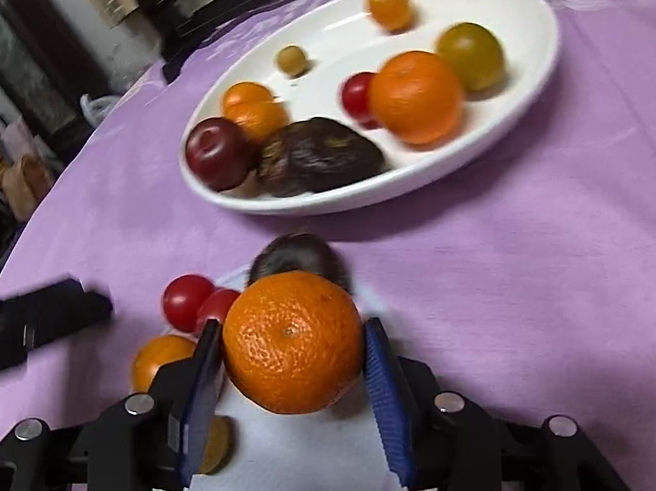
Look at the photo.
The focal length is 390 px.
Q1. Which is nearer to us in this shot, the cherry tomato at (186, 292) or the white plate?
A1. The cherry tomato

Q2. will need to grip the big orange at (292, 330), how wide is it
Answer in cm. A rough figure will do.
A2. 4cm

